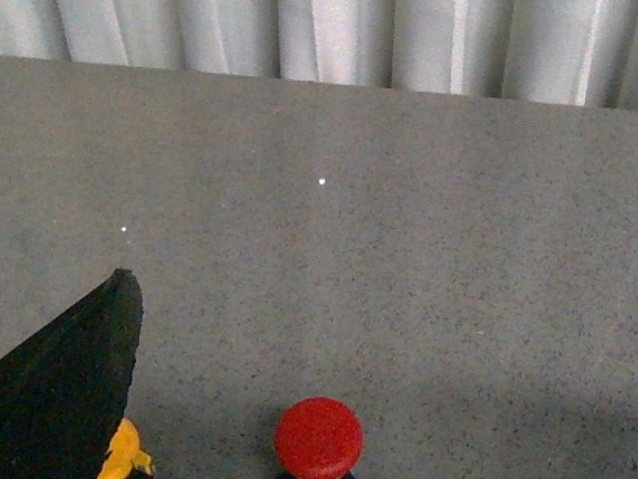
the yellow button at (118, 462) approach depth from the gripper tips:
8.4 cm
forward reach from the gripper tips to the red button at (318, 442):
9.1 cm
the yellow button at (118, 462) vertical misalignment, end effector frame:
16.8 cm down
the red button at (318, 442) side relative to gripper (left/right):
left
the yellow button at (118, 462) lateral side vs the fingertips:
left
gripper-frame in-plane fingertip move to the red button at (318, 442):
1.4 cm left and 16.5 cm down
